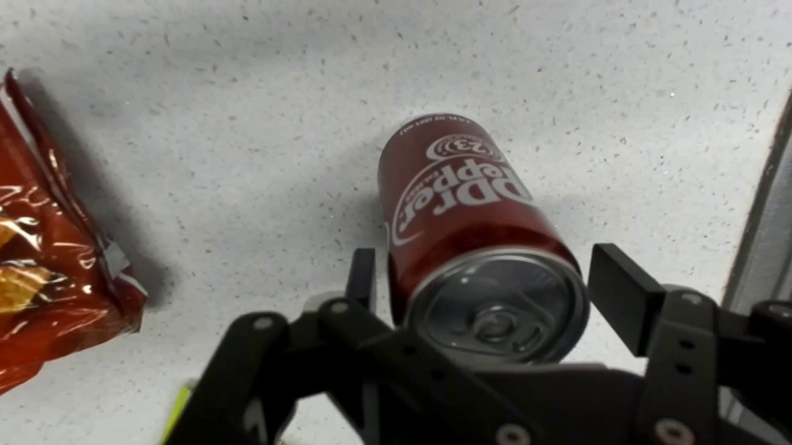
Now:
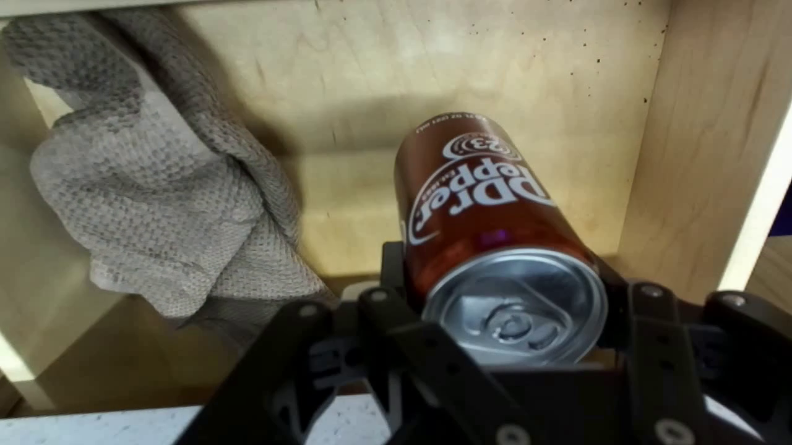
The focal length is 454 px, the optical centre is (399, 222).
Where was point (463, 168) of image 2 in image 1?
moved
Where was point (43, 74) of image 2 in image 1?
out of view
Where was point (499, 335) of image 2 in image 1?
moved
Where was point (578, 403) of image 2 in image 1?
on the gripper
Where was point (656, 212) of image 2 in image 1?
out of view
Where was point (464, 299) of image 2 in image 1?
moved
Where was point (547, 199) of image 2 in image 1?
moved
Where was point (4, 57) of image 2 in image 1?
out of view
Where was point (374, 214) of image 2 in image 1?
out of view
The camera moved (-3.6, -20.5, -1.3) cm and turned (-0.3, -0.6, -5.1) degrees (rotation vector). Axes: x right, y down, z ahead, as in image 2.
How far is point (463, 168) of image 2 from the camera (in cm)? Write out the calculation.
In image 1: it moved, so can't triangulate
Depth by eye: about 15.0 cm
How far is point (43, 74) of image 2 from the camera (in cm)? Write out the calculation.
In image 1: out of view, so can't triangulate
Depth by eye: about 20.5 cm
